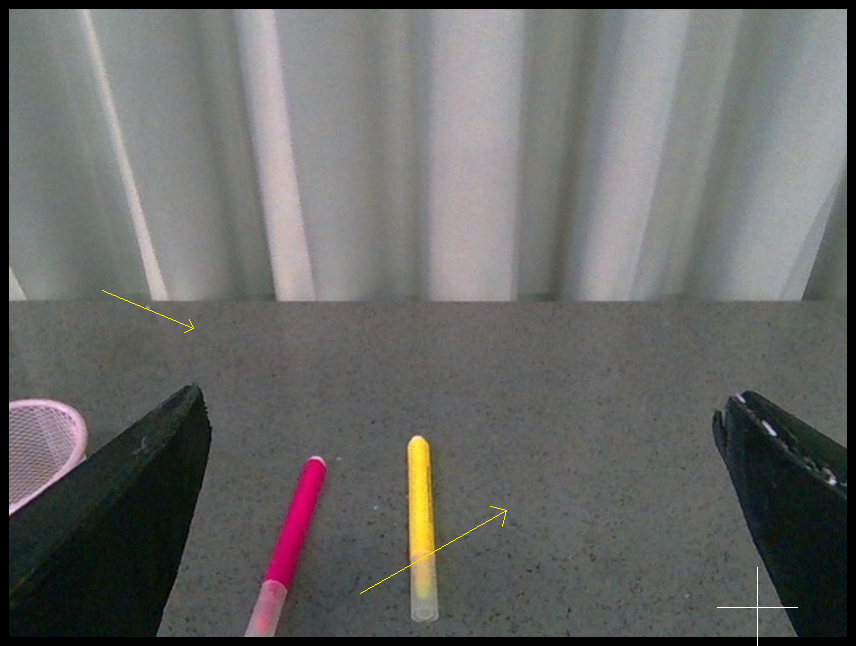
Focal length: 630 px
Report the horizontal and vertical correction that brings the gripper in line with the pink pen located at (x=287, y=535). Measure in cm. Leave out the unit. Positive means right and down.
(-8.2, +27.0)
